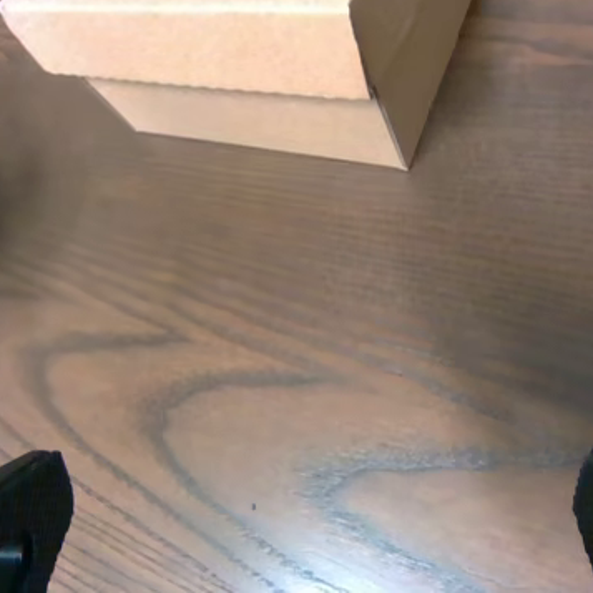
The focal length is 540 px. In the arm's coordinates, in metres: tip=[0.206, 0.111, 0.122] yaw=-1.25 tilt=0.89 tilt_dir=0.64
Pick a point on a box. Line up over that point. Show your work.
Box: pixel (283, 72)
Spot straight below the gripper: (441, 507)
Gap right in the picture ~ -0.037 m
Gap up in the picture ~ 0.160 m
Picture right, in the arm's axes = (cos(yaw), sin(yaw)) = (cos(-1.25), sin(-1.25)) = (0.315, -0.949)
Picture up, in the arm's axes = (-sin(yaw), cos(yaw)) = (0.949, 0.315)
Move = gap right * picture right + gap up * picture up = -0.037 * (0.315, -0.949) + 0.160 * (0.949, 0.315) = (0.140, 0.086) m
New position = tip + move = (0.206, 0.111) + (0.140, 0.086) = (0.346, 0.197) m
Length of the move = sqrt(0.140**2 + 0.086**2) = 0.164 m
Lined up before the move (within 0.02 m)? 0.164 >= 0.02, so no
